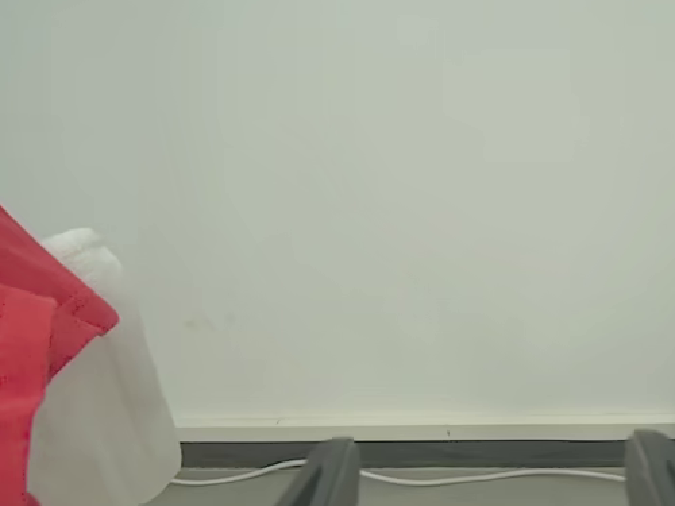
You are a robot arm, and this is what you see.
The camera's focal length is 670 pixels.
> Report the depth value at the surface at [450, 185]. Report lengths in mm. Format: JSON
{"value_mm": 642}
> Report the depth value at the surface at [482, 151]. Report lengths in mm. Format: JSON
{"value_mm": 618}
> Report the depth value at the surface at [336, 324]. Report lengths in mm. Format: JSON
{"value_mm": 758}
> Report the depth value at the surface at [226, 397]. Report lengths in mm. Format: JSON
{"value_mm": 865}
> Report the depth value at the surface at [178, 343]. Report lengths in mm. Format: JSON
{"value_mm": 841}
